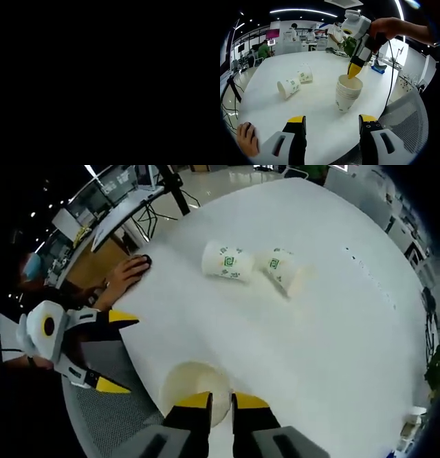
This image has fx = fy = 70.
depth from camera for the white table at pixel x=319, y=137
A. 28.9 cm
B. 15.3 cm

B

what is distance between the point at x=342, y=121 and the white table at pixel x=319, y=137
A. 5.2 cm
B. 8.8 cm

B

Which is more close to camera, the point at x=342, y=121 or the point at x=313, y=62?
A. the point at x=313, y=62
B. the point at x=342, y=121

B

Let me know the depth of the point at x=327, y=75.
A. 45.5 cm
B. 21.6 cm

A

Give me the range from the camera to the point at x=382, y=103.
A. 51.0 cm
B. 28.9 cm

B

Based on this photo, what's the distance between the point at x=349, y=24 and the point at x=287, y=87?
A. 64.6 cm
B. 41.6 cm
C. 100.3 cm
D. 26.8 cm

D

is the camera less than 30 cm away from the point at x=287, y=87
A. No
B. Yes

B

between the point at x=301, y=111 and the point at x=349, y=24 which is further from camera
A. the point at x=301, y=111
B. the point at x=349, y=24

A

